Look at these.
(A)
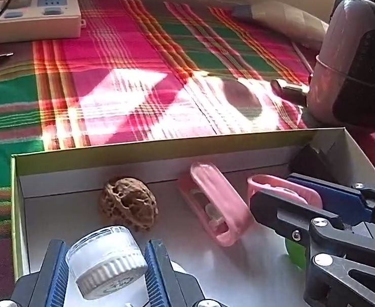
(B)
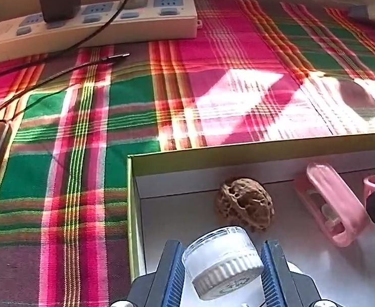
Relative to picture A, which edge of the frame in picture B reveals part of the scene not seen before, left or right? Left.
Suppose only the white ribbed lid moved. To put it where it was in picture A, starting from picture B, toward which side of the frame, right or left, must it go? Left.
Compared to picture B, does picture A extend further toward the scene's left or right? Right.
